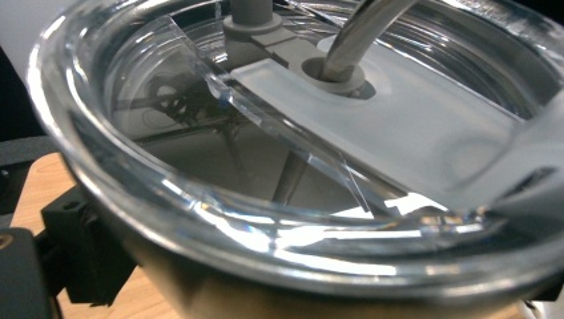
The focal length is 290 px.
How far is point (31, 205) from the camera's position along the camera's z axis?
1.147ft

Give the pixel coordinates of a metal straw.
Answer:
[362,31]

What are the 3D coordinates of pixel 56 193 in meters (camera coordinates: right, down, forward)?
(-0.287, 0.043, 0.364)

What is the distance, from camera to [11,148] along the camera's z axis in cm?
134.0

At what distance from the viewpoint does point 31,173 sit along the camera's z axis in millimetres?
388

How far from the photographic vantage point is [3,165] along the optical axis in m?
1.24

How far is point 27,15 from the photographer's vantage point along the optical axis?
0.86 metres

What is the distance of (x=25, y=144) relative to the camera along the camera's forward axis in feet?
4.48

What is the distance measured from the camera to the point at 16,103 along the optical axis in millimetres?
1036

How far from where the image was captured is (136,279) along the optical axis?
287 mm
